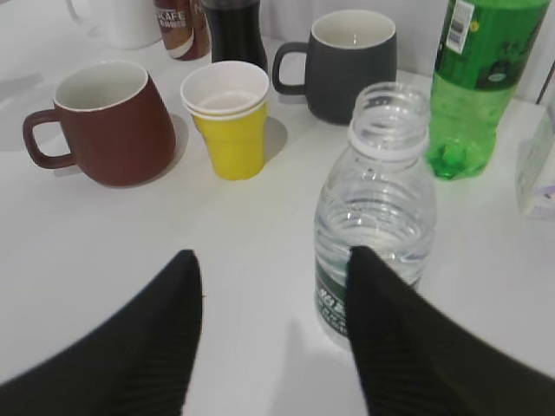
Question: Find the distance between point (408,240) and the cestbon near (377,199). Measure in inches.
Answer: 1.0 inches

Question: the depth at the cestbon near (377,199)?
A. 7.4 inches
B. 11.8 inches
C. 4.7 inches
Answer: A

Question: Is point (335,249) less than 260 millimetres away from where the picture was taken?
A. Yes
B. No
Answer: A

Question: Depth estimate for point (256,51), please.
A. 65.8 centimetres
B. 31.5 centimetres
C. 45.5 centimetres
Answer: C

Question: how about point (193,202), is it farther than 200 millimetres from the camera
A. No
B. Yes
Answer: B

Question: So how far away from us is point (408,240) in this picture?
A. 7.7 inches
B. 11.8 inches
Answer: A

